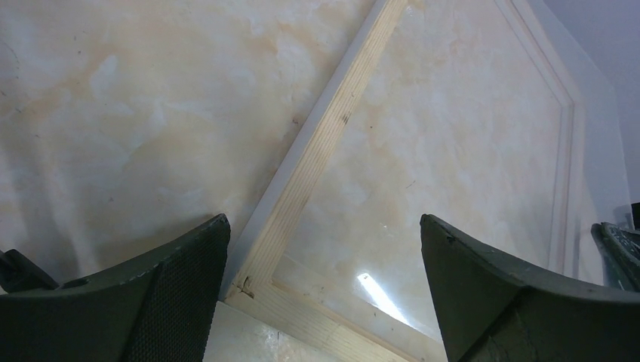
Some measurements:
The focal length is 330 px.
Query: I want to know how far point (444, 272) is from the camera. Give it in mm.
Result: Maybe 119 mm.
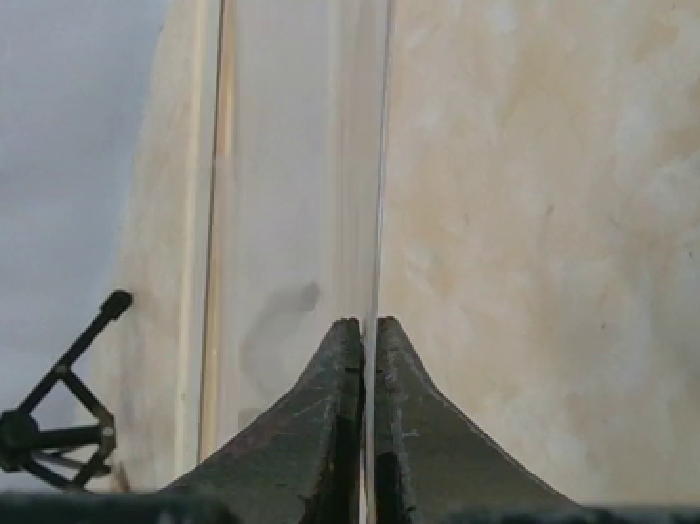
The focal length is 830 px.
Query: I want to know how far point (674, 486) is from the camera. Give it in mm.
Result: Maybe 162 mm.
